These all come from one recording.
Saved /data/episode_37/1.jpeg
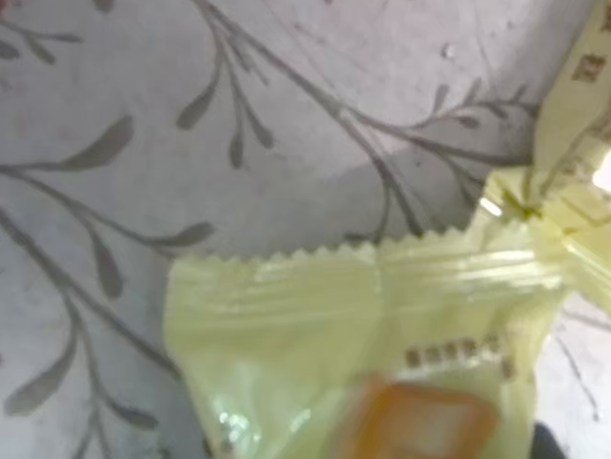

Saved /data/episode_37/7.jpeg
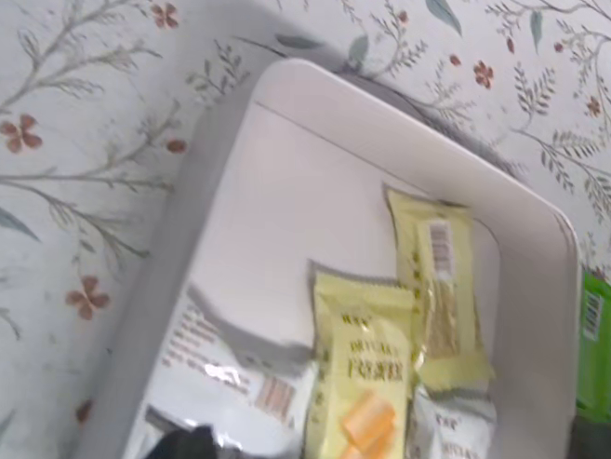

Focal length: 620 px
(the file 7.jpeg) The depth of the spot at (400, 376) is 0.290 m.
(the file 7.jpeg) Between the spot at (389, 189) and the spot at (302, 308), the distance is 0.072 m.
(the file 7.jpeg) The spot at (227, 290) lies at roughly 0.274 m from the camera.
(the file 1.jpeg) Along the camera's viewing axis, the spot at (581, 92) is 0.088 m out.
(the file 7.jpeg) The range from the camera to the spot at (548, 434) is 0.298 m.
